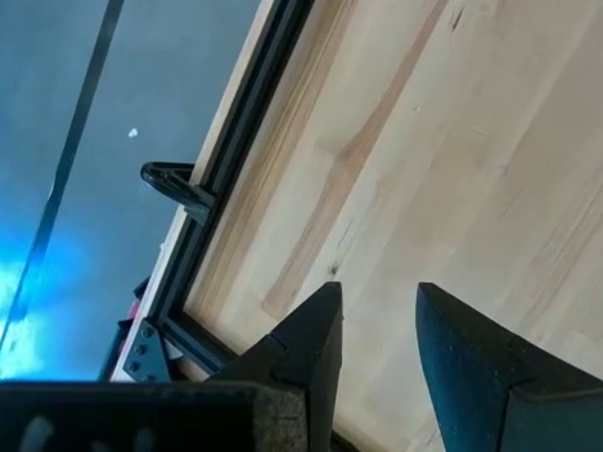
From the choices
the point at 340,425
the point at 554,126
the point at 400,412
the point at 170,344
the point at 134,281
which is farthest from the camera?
the point at 134,281

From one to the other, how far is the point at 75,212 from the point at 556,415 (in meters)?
2.00

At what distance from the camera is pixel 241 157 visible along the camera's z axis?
1.170 feet

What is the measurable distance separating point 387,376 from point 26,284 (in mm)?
2131

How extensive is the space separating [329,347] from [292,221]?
0.881 ft

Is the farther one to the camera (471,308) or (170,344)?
(170,344)

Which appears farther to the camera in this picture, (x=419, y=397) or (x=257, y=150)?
(x=257, y=150)

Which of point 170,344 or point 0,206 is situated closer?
point 170,344

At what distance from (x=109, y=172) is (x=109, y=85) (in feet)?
1.08

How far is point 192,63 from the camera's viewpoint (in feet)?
4.81

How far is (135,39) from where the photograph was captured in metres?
1.58

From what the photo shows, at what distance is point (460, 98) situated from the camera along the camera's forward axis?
274 millimetres

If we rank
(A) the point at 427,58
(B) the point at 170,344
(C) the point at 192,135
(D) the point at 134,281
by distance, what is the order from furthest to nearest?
1. (D) the point at 134,281
2. (C) the point at 192,135
3. (B) the point at 170,344
4. (A) the point at 427,58

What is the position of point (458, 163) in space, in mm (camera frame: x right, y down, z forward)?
(109, -43, 278)

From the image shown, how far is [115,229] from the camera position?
1707mm

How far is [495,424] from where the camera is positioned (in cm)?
6.1

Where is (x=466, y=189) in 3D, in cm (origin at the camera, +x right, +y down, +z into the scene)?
(11.4, -2.5, 27.7)

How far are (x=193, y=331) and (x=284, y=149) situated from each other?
0.600 feet

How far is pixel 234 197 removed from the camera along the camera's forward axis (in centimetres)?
36.7

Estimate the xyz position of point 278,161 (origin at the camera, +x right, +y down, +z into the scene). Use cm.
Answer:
(-1.8, -5.3, 34.5)

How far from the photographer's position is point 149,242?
1629 millimetres

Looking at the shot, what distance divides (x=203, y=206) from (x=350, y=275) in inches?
5.21

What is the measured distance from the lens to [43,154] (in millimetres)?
1868
